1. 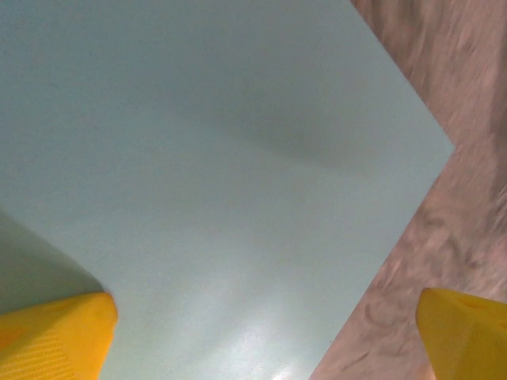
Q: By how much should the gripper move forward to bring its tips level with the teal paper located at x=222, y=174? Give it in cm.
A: Approximately 1.9 cm
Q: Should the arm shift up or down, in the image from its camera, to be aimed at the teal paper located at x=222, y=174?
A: Up
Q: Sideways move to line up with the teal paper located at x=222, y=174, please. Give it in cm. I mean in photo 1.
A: 1.2 cm left
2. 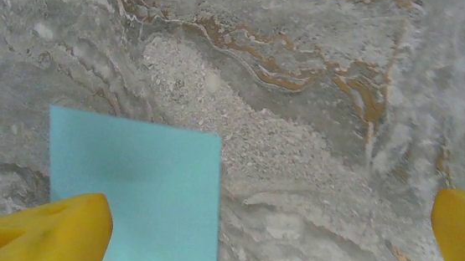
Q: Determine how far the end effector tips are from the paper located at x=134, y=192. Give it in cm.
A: Approximately 18.5 cm
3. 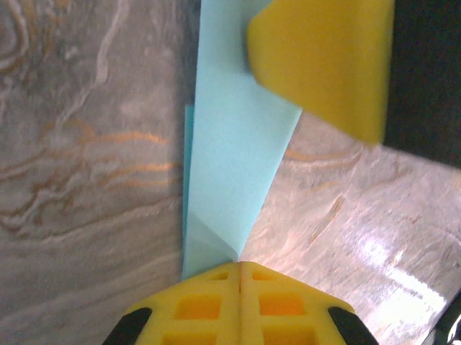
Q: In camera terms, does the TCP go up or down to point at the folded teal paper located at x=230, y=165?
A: Up
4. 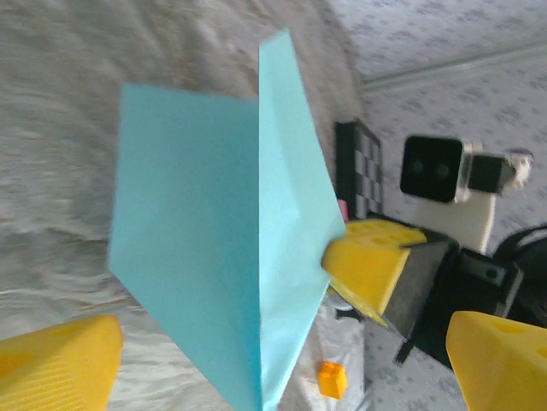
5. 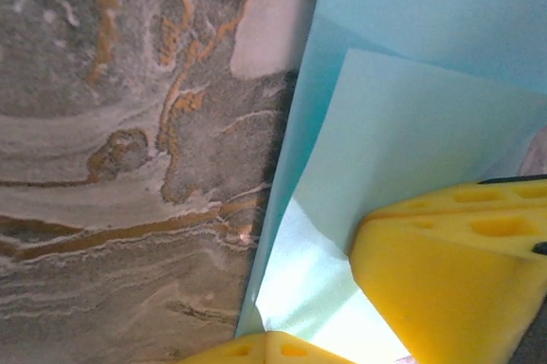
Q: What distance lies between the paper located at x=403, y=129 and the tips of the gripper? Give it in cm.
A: Approximately 6.4 cm
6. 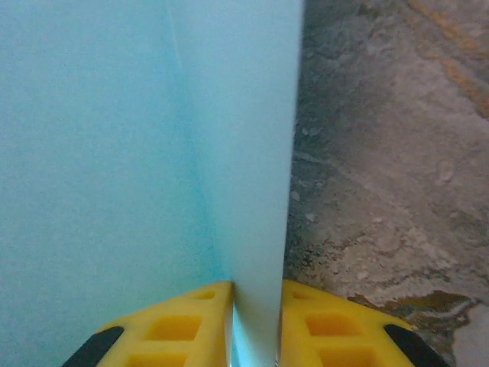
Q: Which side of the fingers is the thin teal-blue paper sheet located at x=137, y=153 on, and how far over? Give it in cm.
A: 3.8 cm left
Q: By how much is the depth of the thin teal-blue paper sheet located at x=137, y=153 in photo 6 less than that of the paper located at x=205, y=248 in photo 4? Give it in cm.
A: 6.9 cm
